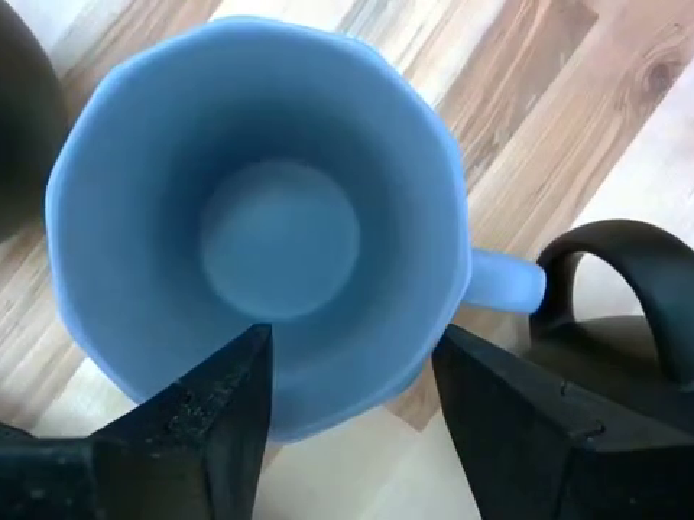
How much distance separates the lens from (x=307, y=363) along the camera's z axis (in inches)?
4.83

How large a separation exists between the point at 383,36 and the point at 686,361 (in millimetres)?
171

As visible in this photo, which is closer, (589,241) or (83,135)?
(83,135)

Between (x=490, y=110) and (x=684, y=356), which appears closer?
(x=684, y=356)

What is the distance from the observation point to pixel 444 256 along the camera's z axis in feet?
0.33

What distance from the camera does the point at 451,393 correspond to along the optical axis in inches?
3.82

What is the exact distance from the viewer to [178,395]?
6.9 centimetres

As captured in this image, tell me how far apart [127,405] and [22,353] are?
5.4cm

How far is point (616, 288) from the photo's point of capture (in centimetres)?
22.0

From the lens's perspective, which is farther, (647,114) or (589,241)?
(647,114)

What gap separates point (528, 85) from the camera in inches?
8.62

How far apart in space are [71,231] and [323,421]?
0.07m

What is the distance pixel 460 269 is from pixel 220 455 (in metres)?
0.06

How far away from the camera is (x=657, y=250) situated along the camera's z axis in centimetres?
13.1

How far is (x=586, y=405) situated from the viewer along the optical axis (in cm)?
7.0

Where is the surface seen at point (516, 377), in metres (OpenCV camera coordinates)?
(0.028, 0.020, 0.079)

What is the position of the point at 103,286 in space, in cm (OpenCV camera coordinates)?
(-5.6, 0.6, 10.3)

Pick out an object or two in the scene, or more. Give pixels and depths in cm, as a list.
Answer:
- grey-blue mug [256,239]: 14.9 cm
